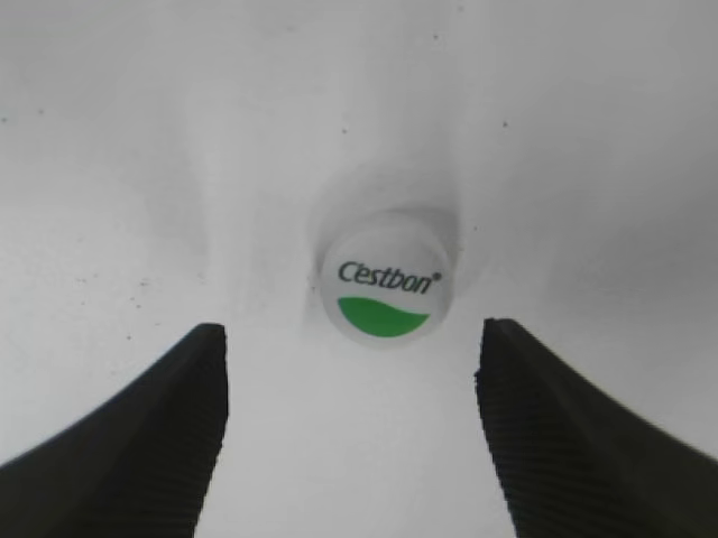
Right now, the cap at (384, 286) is 0.02 metres from the gripper tips.
